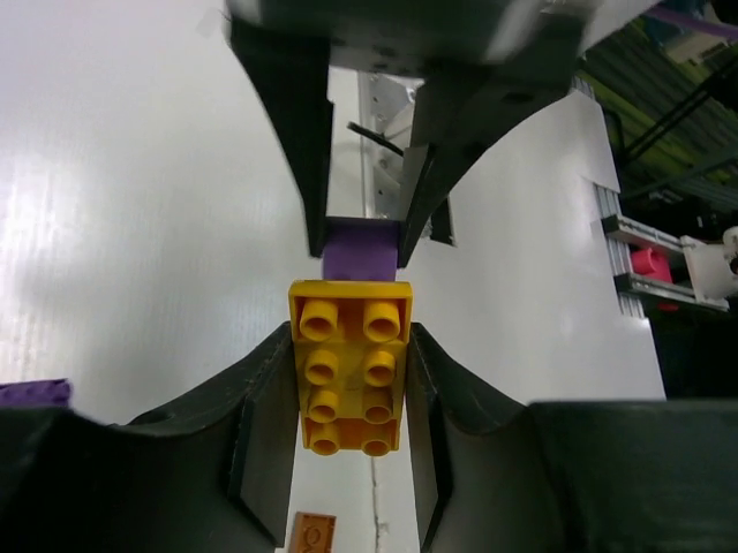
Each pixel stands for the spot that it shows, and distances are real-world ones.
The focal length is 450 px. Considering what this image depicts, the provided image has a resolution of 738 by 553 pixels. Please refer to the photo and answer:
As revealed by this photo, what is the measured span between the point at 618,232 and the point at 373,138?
20.94 inches

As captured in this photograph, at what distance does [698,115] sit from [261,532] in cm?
441.5

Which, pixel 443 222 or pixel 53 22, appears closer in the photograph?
pixel 53 22

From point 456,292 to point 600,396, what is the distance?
0.976 ft

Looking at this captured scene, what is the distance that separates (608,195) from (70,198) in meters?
0.835

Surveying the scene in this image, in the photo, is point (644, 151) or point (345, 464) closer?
point (345, 464)

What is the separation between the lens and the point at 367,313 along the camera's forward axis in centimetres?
12.4

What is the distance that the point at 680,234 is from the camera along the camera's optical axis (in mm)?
2442

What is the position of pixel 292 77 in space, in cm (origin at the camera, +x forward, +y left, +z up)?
(11.6, 2.1, 5.2)

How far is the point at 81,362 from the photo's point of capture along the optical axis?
297mm

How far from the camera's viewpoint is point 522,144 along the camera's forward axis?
0.700 meters

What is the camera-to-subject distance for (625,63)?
3.401m

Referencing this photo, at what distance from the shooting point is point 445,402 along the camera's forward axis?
0.081m

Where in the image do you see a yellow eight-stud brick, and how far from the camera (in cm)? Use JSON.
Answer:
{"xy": [352, 380], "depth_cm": 13.6}

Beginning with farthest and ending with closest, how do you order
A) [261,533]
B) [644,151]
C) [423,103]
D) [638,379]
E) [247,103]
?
1. [644,151]
2. [638,379]
3. [247,103]
4. [423,103]
5. [261,533]

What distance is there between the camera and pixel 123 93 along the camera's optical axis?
361mm

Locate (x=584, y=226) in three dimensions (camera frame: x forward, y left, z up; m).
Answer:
(0.746, -0.349, 0.084)

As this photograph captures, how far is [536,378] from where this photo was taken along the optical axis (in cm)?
56.3
